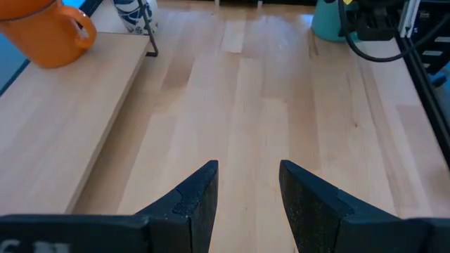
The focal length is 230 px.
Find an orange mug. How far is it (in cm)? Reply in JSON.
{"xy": [43, 32], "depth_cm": 35.0}
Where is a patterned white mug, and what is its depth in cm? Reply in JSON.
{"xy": [135, 28], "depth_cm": 48.1}
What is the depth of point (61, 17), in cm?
35.4
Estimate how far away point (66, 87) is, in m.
0.368
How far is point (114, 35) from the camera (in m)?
0.438
